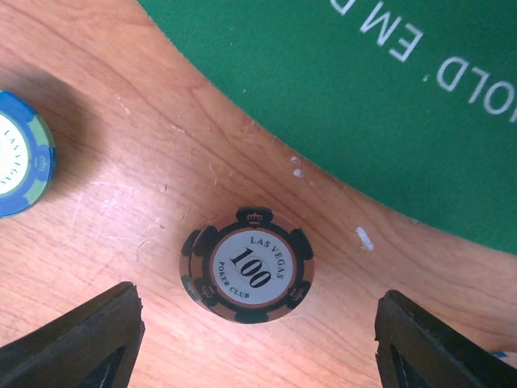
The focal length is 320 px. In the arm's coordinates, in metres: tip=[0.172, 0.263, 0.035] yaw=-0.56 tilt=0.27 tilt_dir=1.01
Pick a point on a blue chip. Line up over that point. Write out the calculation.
Blue chip: at (27, 147)
Where the gripper would land: (262, 293)
Error right in the picture ≈ -0.071 m
Error up in the picture ≈ 0.047 m
Picture right, in the arm's axes = (cos(yaw), sin(yaw)) = (cos(-0.56), sin(-0.56)) = (0.847, -0.531)
Picture up, in the arm's axes = (-sin(yaw), cos(yaw)) = (0.531, 0.847)
Move = error right · picture right + error up · picture up = -0.071 · (0.847, -0.531) + 0.047 · (0.531, 0.847) = (-0.035, 0.078) m
New position = tip + move = (0.172, 0.263) + (-0.035, 0.078) = (0.137, 0.341) m
Length of the move = √((-0.035)² + 0.078²) = 0.085 m
Lined up before the move (within 0.02 m)? 0.085 ≥ 0.02, so no
